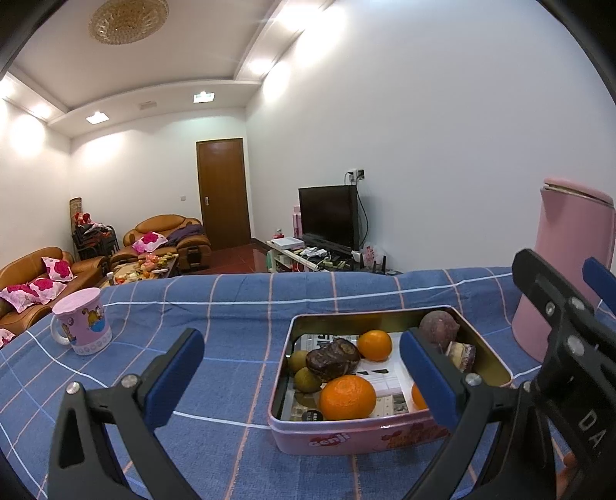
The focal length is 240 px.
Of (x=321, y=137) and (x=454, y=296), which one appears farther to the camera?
(x=321, y=137)

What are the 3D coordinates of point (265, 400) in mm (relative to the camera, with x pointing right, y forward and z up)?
(-34, 204, -136)

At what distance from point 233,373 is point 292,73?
119.05 inches

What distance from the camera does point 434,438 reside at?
126 mm

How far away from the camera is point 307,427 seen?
0.425 ft

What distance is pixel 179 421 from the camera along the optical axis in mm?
166

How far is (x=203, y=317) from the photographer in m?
0.319

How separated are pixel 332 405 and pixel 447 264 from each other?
3.989ft

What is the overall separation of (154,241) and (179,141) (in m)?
1.987

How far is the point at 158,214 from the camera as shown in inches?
142.36

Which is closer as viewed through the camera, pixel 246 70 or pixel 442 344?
pixel 442 344

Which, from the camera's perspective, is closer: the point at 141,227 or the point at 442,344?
the point at 442,344

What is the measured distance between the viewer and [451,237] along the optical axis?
104.8cm

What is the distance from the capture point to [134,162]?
319.4 centimetres

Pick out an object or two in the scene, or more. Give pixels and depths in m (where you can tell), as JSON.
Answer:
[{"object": "round purple fruit", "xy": [439, 326], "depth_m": 0.220}, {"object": "pink tin", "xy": [347, 439], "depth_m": 0.129}, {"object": "pink mug", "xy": [81, 323]}]

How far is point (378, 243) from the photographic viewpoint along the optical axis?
62.12 inches

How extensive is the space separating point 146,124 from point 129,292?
4.573 meters

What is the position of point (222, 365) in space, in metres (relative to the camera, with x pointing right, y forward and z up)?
(-0.094, 0.254, -0.123)
